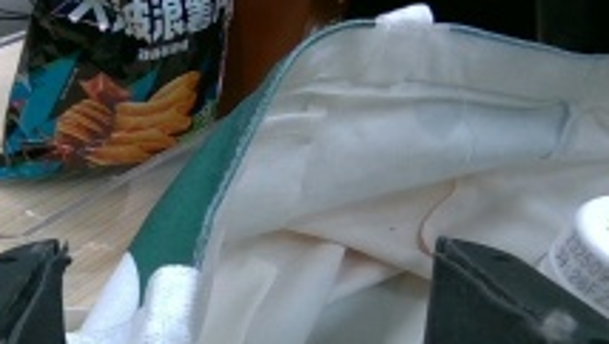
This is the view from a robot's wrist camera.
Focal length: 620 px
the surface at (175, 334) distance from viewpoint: 119 mm
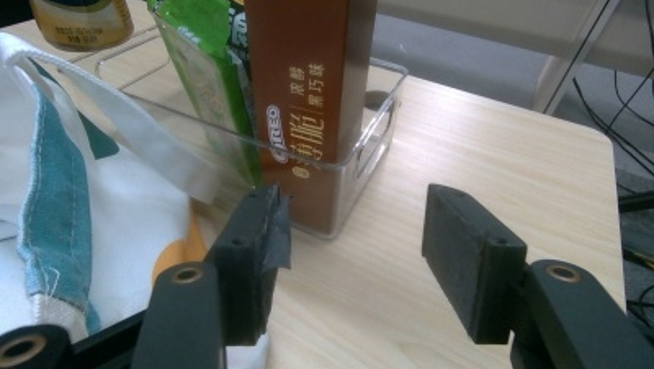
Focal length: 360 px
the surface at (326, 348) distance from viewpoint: 217 mm
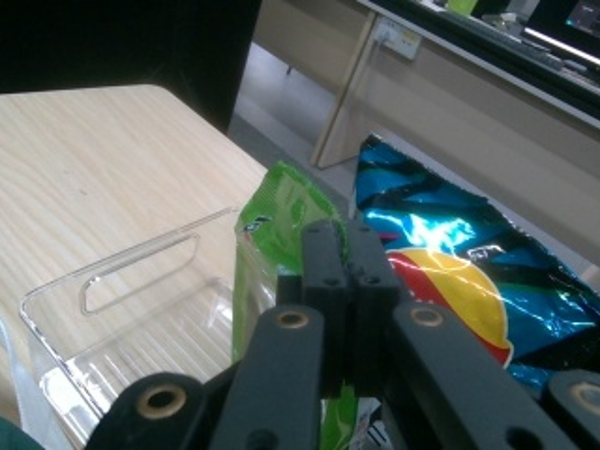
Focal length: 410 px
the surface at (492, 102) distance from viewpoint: 1304 mm
